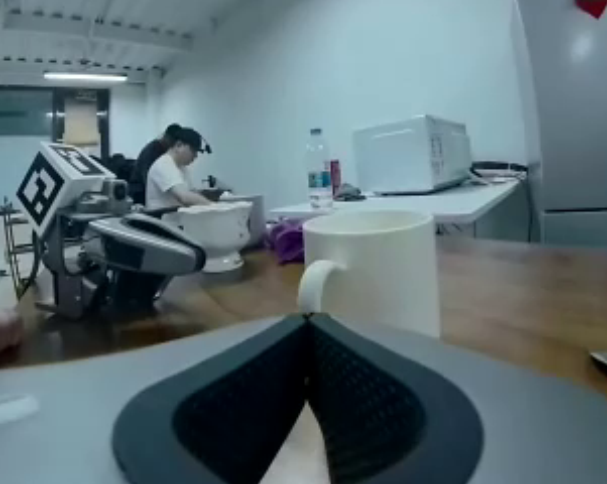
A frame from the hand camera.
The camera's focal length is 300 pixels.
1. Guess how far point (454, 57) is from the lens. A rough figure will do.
131 cm
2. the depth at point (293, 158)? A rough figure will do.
234 cm
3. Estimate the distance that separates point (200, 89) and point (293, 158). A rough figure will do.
177 cm
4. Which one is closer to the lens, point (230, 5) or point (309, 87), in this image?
point (309, 87)
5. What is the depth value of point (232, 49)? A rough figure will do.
262 cm
